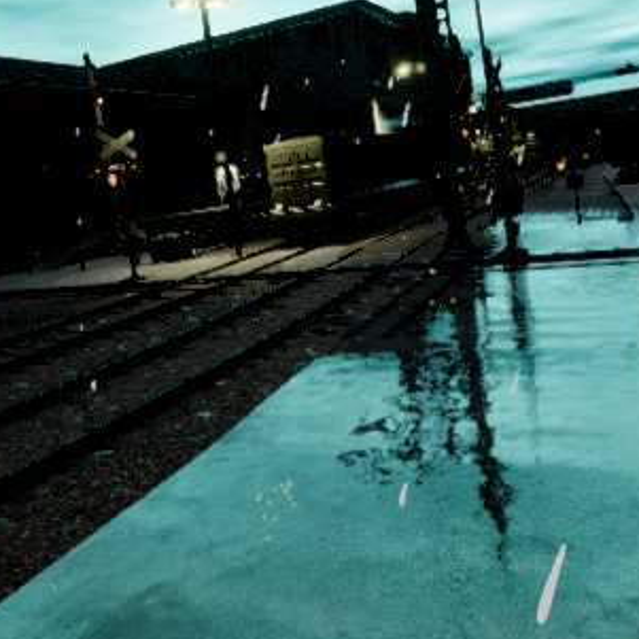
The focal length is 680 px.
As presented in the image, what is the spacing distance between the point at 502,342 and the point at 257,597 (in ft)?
21.8

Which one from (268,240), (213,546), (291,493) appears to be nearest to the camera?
(213,546)

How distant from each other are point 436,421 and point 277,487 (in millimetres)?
2131

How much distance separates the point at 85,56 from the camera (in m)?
20.4

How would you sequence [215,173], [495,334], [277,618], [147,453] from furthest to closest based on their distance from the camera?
[215,173] > [495,334] > [147,453] > [277,618]

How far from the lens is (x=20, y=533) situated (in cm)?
642

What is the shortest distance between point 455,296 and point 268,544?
961 cm

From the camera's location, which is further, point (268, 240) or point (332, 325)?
point (268, 240)

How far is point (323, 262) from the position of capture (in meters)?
20.8

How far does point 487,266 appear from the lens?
17.3m

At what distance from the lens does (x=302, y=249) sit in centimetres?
2510

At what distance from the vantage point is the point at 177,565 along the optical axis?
19.1ft

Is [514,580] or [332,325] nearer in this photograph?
[514,580]

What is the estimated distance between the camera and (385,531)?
5.95m

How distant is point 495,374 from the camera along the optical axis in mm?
9423

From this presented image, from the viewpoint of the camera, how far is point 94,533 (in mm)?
6506

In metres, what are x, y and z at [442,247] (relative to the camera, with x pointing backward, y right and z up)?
(-20.50, 3.65, 2.28)

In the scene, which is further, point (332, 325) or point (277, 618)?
point (332, 325)

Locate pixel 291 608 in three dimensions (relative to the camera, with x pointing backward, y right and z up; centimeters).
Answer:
(-513, -21, -196)

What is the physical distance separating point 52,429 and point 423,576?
576cm

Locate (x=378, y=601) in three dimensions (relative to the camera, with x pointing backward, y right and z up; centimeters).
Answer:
(-509, 39, -189)

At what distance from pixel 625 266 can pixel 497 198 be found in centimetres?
346

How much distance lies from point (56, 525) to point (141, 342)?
785cm
